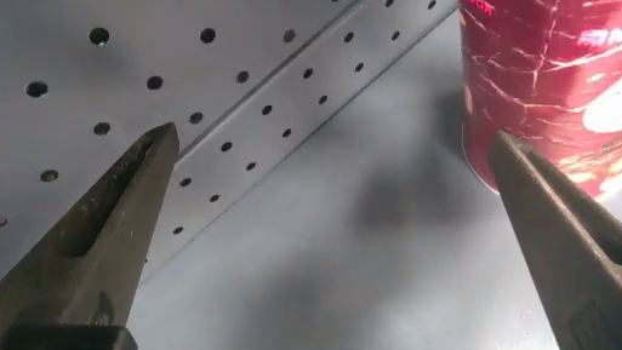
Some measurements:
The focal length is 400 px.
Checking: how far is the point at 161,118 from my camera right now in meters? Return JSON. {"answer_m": 0.162}
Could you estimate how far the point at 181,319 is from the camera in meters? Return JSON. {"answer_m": 0.202}
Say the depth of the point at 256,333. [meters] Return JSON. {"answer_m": 0.187}
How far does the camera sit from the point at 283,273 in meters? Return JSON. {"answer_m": 0.194}
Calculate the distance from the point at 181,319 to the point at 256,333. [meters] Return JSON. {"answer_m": 0.043}
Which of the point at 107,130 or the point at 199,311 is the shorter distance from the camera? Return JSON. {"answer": "point at 107,130"}
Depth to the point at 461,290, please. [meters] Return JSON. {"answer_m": 0.166}
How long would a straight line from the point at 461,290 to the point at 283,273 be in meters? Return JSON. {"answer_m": 0.081}
